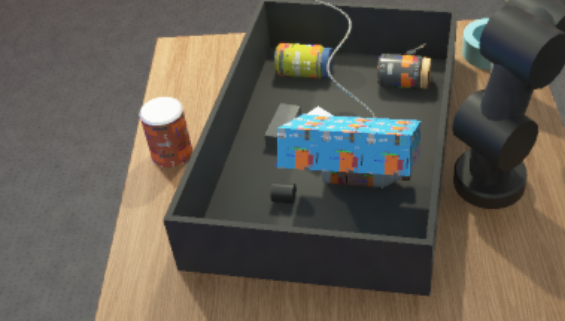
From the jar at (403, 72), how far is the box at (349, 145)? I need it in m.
0.38 m.
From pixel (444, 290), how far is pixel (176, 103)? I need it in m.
0.57 m.
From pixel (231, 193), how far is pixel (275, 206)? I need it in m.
0.08 m.
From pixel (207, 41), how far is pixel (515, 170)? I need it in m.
0.74 m.
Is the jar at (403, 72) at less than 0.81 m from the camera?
No.
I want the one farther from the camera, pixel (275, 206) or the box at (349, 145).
Pixel (275, 206).
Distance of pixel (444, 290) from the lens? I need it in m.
1.22 m.
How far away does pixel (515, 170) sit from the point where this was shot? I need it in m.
1.33 m.
